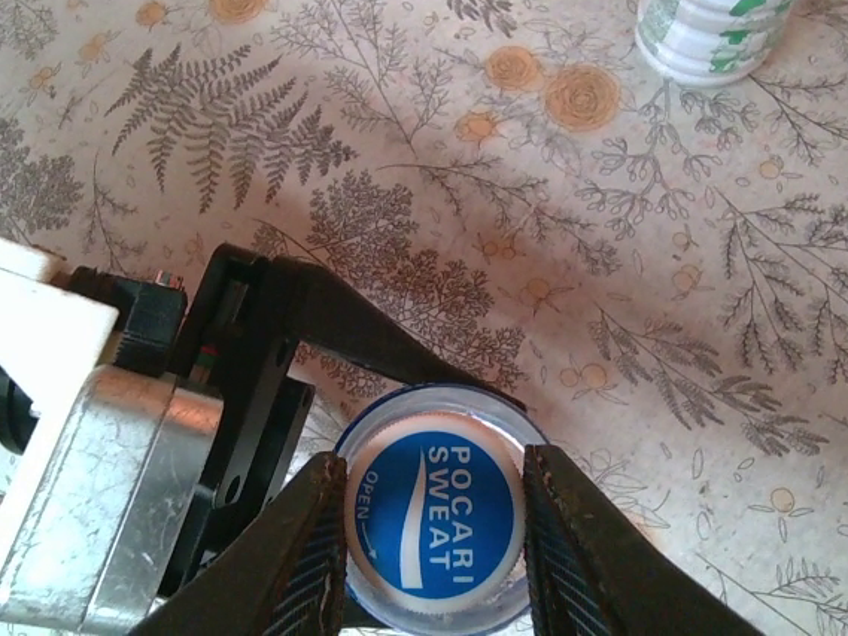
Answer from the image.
From the end effector fingertips to the blue label it is 0.6cm.
